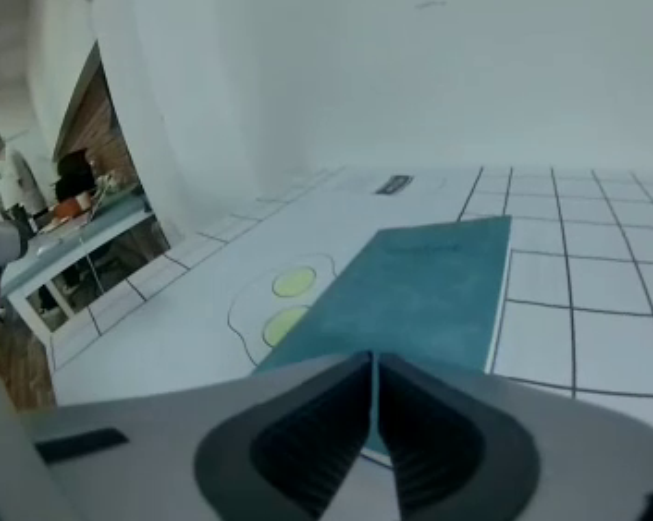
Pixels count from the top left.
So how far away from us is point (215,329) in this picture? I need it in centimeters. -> 26.0 centimeters
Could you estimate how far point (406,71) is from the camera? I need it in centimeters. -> 39.3 centimeters
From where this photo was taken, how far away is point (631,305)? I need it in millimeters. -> 136 millimeters
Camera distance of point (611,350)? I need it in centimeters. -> 12.4 centimeters
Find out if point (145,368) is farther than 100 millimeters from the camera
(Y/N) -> Y
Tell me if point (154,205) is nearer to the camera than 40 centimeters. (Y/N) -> N
